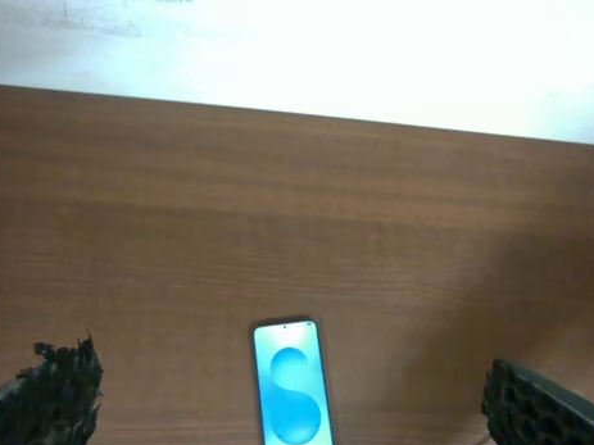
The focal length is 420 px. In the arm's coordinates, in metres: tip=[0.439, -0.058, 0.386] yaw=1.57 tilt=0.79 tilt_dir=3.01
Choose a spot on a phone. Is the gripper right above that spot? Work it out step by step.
Phone: at (297, 431)
Spot straight below the gripper: (252, 374)
Error right in the image: about 0.050 m
Error up in the image: about -0.058 m
Image right, in the arm's axes = (cos(yaw), sin(yaw)) = (cos(1.57), sin(1.57)) = (0.001, 1.000)
Image up, in the arm's axes = (-sin(yaw), cos(yaw)) = (-1.000, 0.001)
Move = error right * image right + error up * image up = 0.050 * (0.001, 1.000) + (-0.058) * (-1.000, 0.001) = (0.058, 0.050) m
Target = tip + move = (0.439, -0.058) + (0.058, 0.050) = (0.497, -0.008) m
Distance to move = sqrt(0.058^2 + 0.050^2) = 0.077 m
Lined up (within 0.02 m)? 0.077 >= 0.02, so no
